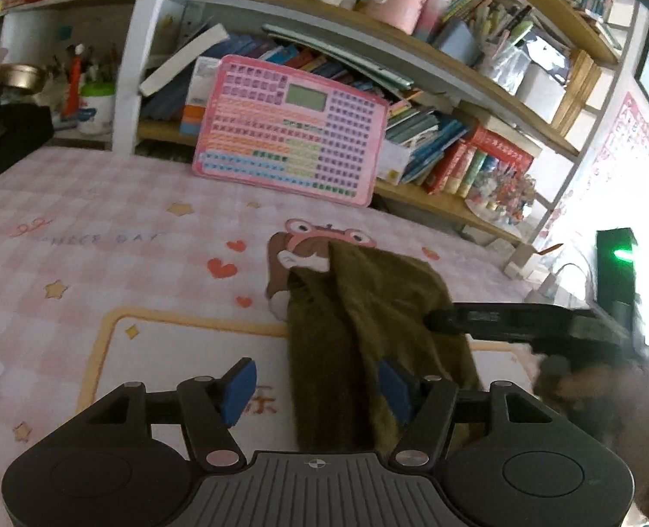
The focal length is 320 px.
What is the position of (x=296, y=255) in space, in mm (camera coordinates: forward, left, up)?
(392, 34, 10)

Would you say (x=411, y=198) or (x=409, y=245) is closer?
(x=409, y=245)

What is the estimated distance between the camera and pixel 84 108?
1.437 ft

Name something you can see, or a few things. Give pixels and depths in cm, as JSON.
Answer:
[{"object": "pink checked mat", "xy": [101, 212], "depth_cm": 32.6}, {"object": "olive garment", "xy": [361, 333], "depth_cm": 22.1}]

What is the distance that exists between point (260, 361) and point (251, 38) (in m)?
0.54

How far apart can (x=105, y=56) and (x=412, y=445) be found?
0.86 m

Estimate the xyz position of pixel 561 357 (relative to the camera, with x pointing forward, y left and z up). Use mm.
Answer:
(168, -162, -60)

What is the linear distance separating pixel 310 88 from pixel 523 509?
57.5 centimetres

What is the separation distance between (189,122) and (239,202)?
7.55 inches

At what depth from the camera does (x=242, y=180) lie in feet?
1.62

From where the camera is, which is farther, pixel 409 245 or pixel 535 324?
pixel 409 245

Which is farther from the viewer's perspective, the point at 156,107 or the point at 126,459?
the point at 156,107

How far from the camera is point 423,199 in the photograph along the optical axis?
25.53 inches

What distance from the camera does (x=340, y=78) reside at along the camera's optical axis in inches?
20.56

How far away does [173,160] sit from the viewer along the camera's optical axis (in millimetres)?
495

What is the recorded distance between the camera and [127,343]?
21.6cm

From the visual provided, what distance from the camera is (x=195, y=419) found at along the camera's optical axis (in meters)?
0.07

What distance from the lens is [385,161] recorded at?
0.60 metres
